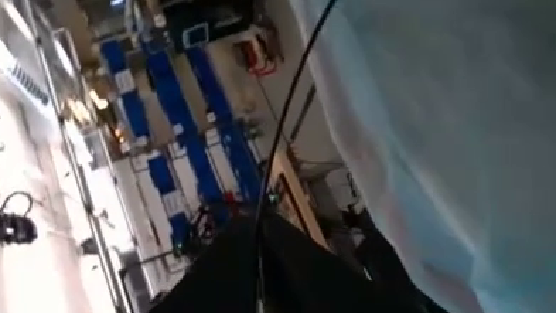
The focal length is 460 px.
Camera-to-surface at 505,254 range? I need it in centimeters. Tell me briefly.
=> It's roughly 15.5 cm from the lens.
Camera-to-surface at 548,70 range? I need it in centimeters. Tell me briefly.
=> It's roughly 16.8 cm from the lens.
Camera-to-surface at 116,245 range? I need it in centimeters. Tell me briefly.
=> It's roughly 452.3 cm from the lens.
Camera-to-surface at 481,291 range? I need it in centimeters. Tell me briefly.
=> It's roughly 16.0 cm from the lens.
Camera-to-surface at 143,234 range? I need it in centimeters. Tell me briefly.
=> It's roughly 455.1 cm from the lens.
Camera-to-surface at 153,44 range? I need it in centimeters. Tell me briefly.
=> It's roughly 414.8 cm from the lens.
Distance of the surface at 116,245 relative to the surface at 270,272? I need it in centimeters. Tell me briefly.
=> roughly 481.3 cm
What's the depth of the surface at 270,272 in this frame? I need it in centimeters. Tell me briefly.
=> That's 9.2 cm.
